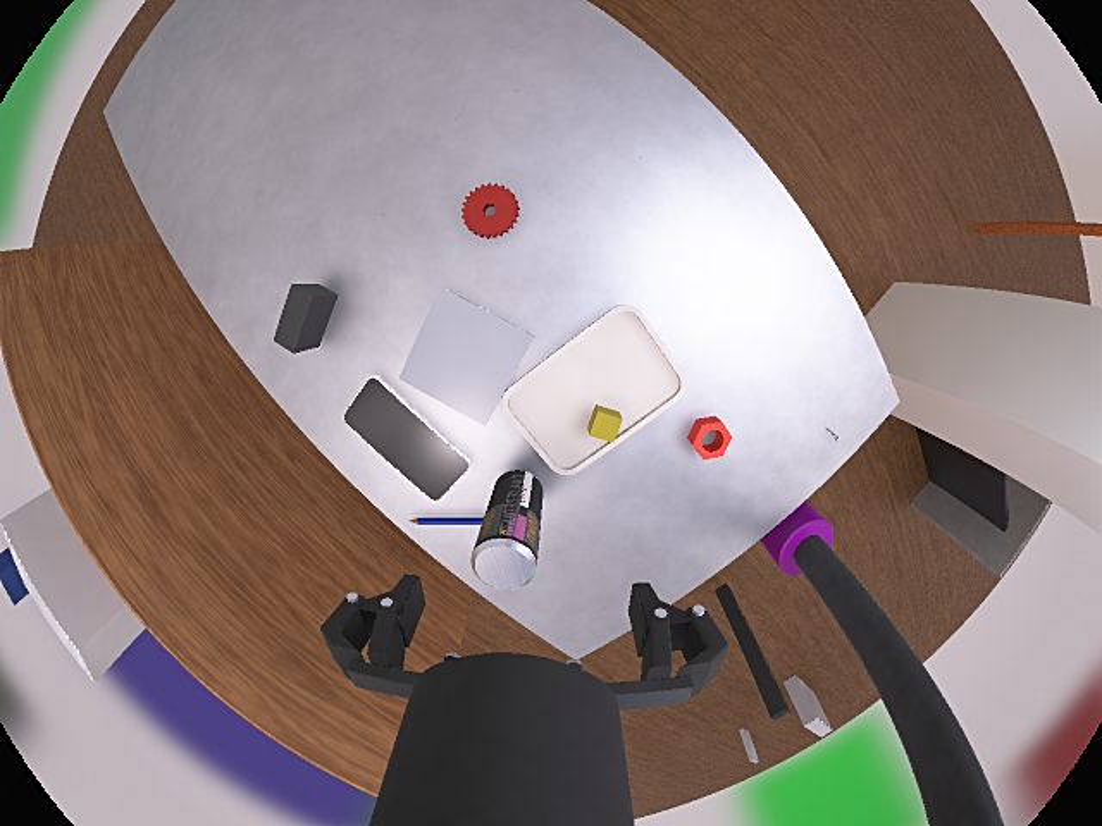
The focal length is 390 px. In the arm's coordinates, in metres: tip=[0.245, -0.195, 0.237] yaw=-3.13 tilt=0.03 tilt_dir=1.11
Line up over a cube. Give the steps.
Cube: pixel (605, 424)
Going straight down, the gripper lands at: (545, 417)
Gap right in the image ≈ 0.056 m
Gap up in the image ≈ 0.002 m
Image right, in the arm's axes = (cos(yaw), sin(yaw)) = (cos(-3.13), sin(-3.13)) = (-1.000, -0.012)
Image up, in the arm's axes = (-sin(yaw), cos(yaw)) = (0.012, -1.000)
Move = gap right × image right + gap up × image up = 0.056 × (-1.000, -0.012) + 0.002 × (0.012, -1.000) = (-0.056, -0.003) m
Goal = tip + move = (0.245, -0.195) + (-0.056, -0.003) = (0.189, -0.198) m
Distance to move = √((-0.056)² + (-0.003)²) = 0.056 m
Lined up already (within 0.02 m)? 0.056 ≥ 0.02, so no
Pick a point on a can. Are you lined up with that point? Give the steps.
Can: pixel (510, 532)
Going straight down, the gripper lands at: (545, 417)
Gap right in the image ≈ -0.023 m
Gap up in the image ≈ -0.058 m
Image right, in the arm's axes = (cos(yaw), sin(yaw)) = (cos(-3.13), sin(-3.13)) = (-1.000, -0.012)
Image up, in the arm's axes = (-sin(yaw), cos(yaw)) = (0.012, -1.000)
Move = gap right × image right + gap up × image up = -0.023 × (-1.000, -0.012) + (-0.058) × (0.012, -1.000) = (0.022, 0.058) m
Goal = tip + move = (0.245, -0.195) + (0.022, 0.058) = (0.267, -0.137) m
Distance to move = √(0.022² + 0.058²) = 0.062 m
Lined up (within 0.02 m)? 0.062 ≥ 0.02, so no
